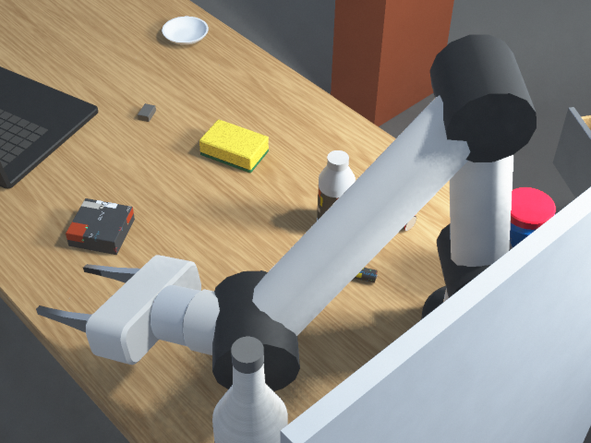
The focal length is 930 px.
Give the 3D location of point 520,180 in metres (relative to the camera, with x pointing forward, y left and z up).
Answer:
(2.602, -0.631, 0.115)

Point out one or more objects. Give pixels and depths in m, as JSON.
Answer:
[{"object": "sponge", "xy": [234, 146], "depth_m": 1.456}, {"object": "box", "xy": [100, 226], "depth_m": 1.336}]

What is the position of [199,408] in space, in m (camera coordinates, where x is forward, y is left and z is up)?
(1.159, 0.121, -0.234)

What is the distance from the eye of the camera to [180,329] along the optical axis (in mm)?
1010

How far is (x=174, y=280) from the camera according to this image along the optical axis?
1.066 m

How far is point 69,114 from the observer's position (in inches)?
60.45

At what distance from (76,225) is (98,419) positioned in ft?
2.754

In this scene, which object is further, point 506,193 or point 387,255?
point 387,255

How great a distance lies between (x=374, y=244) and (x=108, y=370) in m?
0.436

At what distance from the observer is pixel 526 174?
8.590 feet

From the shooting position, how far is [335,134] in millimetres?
1528

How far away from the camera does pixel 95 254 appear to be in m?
1.337

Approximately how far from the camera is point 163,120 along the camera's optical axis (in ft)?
5.077

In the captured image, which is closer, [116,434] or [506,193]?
[506,193]

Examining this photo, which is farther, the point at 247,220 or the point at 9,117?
the point at 9,117

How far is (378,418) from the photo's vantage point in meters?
0.799

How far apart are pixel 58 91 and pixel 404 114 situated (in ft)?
4.673

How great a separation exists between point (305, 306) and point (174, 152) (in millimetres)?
601
